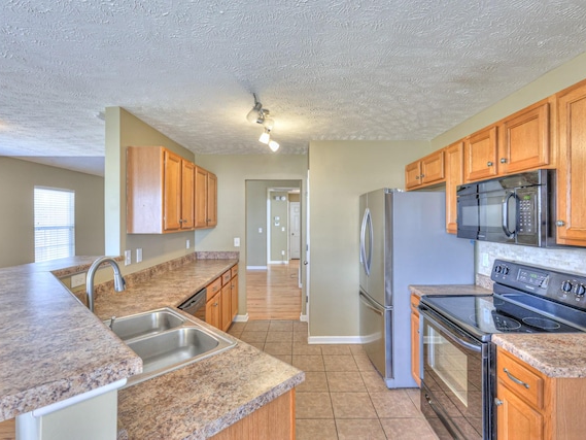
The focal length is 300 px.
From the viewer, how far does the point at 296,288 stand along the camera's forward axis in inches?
238

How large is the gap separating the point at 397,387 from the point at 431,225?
56.7 inches

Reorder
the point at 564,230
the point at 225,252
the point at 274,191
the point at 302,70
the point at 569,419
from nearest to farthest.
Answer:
the point at 569,419 < the point at 564,230 < the point at 302,70 < the point at 225,252 < the point at 274,191

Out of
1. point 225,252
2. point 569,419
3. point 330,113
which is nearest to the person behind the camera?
point 569,419

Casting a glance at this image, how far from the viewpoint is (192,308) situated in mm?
2442

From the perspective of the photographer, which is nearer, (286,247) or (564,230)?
(564,230)

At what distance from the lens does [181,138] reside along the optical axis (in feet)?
11.1

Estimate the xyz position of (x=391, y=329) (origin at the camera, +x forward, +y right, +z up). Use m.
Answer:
(2.58, 0.87, -0.95)

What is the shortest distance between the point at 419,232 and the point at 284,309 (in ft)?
9.08

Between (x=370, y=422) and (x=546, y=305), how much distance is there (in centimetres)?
141

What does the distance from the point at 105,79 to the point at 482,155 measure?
2.55 meters

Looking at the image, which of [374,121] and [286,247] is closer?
[374,121]

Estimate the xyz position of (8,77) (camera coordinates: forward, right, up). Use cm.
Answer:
(191, -178, 89)

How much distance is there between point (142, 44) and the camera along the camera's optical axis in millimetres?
1540

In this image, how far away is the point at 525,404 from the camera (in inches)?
50.5

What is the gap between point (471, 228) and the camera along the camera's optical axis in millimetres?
2076

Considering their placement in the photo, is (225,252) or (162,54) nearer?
(162,54)

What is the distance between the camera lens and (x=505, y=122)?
5.97 feet

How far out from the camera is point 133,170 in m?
2.52

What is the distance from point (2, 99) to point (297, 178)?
2.93 metres

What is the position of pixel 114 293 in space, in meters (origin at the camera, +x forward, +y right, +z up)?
(2.39, -1.40, -0.58)

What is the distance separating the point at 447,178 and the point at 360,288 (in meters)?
1.48

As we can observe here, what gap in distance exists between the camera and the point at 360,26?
138cm
